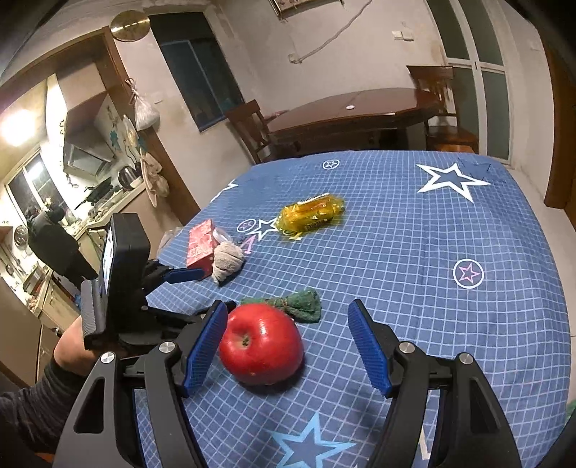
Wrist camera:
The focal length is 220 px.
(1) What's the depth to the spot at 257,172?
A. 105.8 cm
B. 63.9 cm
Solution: B. 63.9 cm
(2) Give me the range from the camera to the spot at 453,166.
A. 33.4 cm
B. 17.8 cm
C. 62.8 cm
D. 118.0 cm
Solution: A. 33.4 cm
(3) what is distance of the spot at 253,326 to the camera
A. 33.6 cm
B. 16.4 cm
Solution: B. 16.4 cm
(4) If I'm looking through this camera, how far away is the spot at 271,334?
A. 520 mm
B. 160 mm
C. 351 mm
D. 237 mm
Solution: B. 160 mm
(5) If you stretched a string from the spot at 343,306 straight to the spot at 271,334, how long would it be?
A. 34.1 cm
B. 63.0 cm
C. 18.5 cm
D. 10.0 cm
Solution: D. 10.0 cm
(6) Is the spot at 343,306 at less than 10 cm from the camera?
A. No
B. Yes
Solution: A. No
